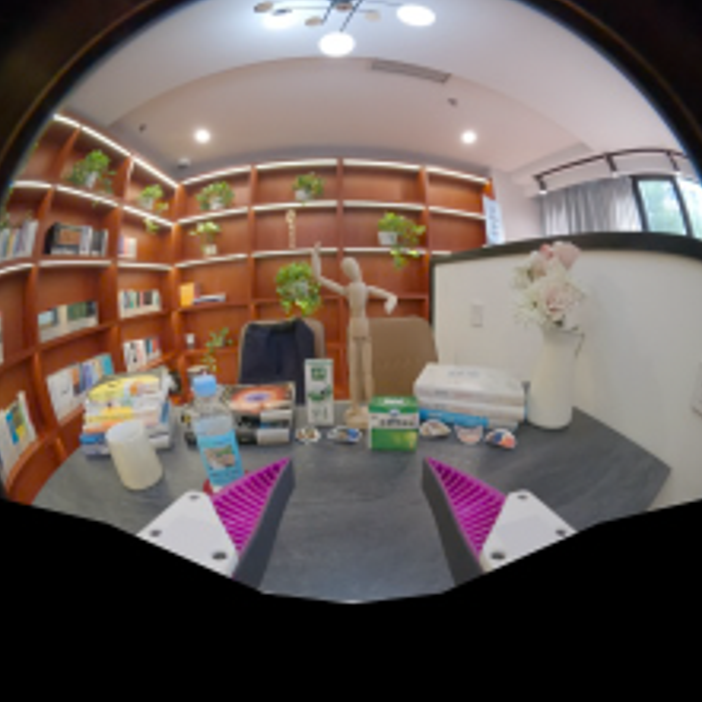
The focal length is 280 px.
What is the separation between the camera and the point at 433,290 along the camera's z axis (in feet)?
4.477

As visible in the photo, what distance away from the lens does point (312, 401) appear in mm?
537

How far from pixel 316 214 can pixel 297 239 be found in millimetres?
293

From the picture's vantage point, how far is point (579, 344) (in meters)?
0.495

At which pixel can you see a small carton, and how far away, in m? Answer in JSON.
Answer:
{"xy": [319, 392], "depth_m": 0.534}

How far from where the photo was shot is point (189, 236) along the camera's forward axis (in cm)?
219.0

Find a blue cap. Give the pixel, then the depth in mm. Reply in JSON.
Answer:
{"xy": [204, 385], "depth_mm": 304}

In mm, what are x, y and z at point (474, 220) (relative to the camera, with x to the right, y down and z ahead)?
(1254, -1324, 2392)

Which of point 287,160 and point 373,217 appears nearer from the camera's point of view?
point 287,160

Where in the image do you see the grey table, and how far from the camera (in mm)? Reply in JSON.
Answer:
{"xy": [354, 544], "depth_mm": 253}

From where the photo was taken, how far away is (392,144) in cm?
191.8

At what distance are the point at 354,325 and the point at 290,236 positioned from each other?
6.622ft

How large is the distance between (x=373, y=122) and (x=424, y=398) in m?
2.152

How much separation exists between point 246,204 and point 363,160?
114.0 centimetres

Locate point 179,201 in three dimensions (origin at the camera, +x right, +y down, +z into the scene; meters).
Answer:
(-1.632, -1.414, 1.955)

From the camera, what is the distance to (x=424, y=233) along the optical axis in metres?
2.308

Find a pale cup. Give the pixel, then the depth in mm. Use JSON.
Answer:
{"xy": [135, 455], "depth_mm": 291}

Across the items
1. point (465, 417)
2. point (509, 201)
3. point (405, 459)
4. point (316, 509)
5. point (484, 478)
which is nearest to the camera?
point (316, 509)

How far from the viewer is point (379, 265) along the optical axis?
2.474m

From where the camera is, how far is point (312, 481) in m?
0.373
